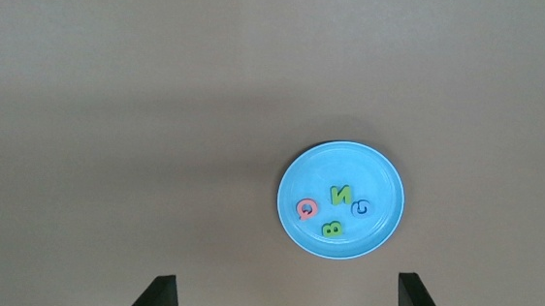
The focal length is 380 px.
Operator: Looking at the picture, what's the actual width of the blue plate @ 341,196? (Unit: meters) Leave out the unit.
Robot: 0.198
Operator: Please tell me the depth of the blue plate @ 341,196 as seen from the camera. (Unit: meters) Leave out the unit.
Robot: 0.598
